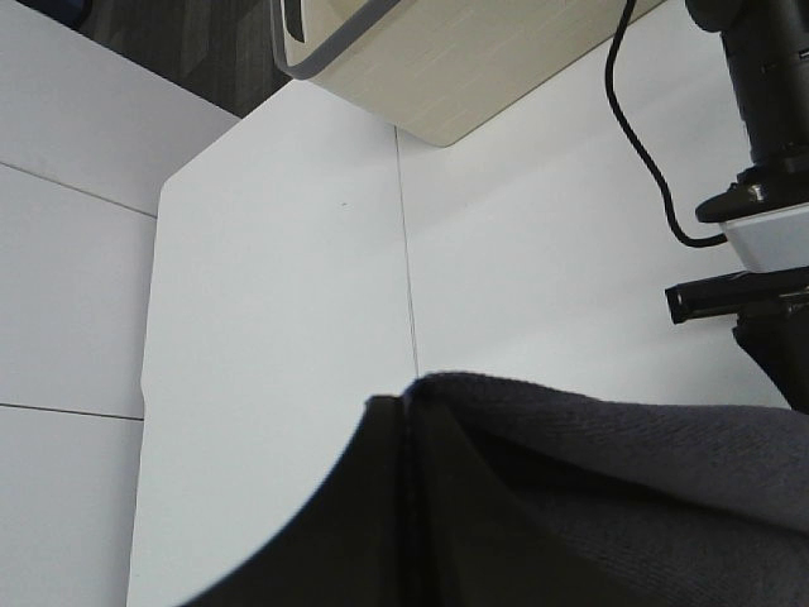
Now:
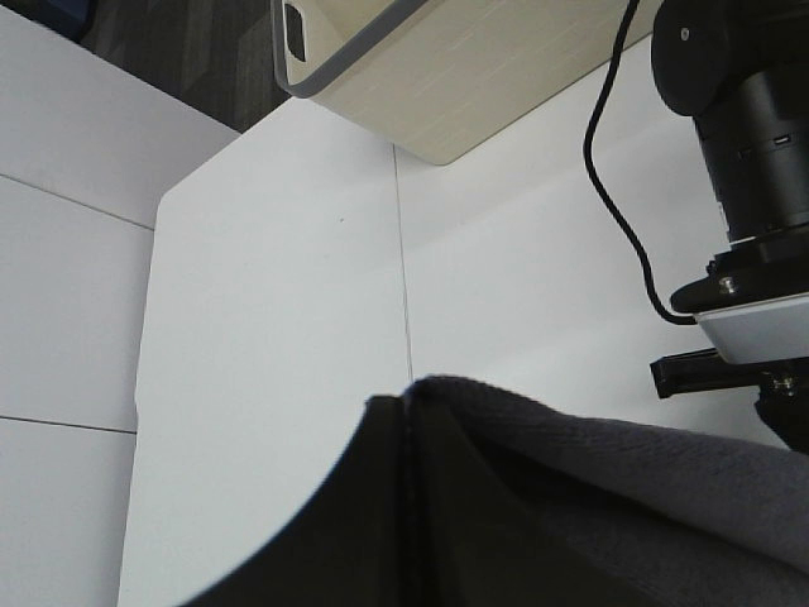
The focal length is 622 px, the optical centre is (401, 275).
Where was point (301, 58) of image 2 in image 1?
[300, 39]
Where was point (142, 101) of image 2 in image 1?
[141, 87]
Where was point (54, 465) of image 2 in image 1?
[62, 454]
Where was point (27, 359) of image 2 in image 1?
[32, 349]
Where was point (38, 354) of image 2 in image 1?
[43, 344]
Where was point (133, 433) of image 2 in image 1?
[140, 419]
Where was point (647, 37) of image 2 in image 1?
[657, 7]
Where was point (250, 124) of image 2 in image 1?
[251, 108]
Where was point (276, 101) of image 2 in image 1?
[276, 85]
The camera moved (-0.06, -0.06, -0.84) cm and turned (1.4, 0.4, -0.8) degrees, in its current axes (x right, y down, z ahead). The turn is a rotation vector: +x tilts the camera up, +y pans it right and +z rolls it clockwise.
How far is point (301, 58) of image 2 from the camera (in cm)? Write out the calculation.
Same point in image 1: (300, 39)
Lens distortion: small
With the camera's turn undone = (300, 39) rotated by (-1.4, -0.4, 0.8) degrees = (300, 55)
Disparity in y = 55 - 58 = -3 px, too small to triangulate
Estimated depth ≈ 64.8 cm
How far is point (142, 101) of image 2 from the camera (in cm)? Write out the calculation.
Same point in image 1: (141, 87)
Lens distortion: small
With the camera's turn undone = (141, 87) rotated by (-1.4, -0.4, 0.8) degrees = (140, 99)
Disparity in x = 140 - 142 = -2 px, too small to triangulate
Estimated depth ≈ 143.2 cm
